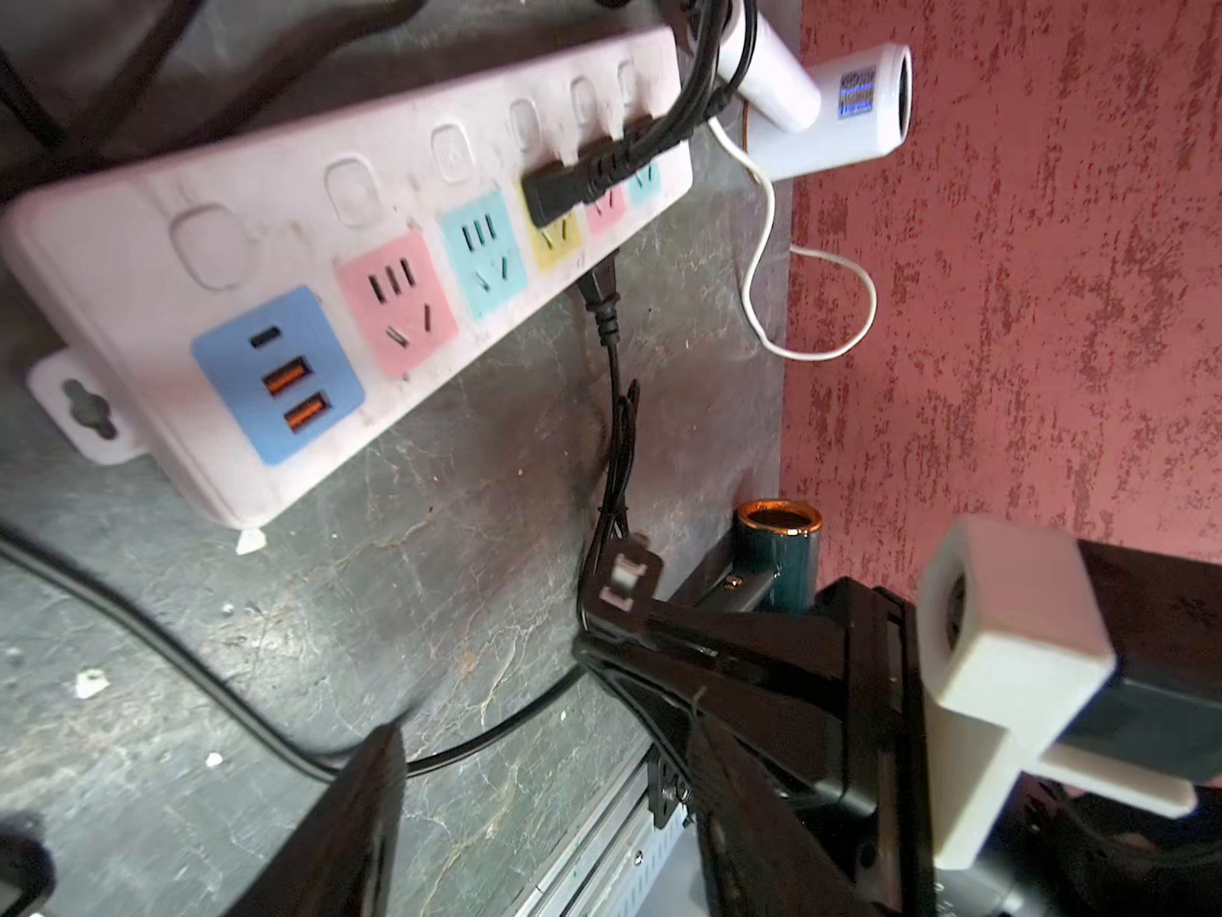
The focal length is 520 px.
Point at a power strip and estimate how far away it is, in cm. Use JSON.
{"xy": [269, 281], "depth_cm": 12.9}
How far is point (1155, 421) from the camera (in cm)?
48.0
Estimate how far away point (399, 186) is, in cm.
15.5
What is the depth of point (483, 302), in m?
0.186
